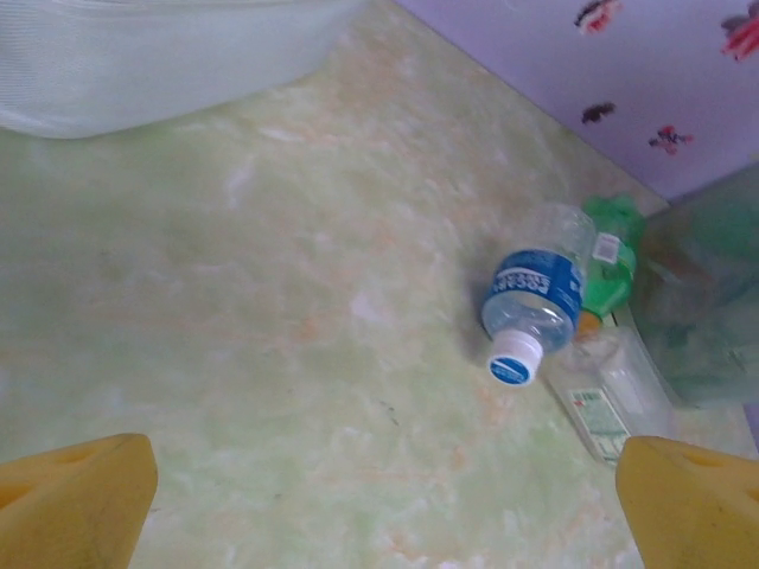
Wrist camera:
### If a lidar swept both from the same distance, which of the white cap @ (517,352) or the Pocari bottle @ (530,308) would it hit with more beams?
The Pocari bottle.

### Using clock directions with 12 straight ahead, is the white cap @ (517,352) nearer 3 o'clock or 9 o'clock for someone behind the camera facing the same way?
3 o'clock.

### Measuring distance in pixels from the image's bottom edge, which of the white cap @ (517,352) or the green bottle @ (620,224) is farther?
The green bottle.

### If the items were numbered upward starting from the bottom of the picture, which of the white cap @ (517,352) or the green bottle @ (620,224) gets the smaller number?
The white cap.

